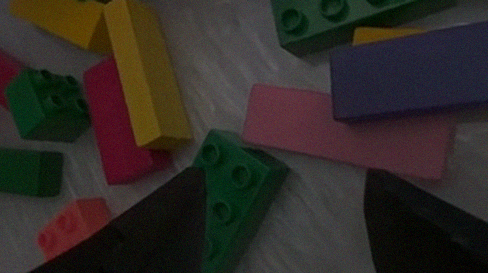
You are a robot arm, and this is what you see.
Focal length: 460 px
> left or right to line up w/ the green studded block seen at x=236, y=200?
left
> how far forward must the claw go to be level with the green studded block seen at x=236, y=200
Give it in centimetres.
5.9
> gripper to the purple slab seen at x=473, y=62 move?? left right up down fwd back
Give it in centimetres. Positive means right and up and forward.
[5.6, 2.2, 3.6]
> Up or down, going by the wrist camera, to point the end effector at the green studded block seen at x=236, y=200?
down
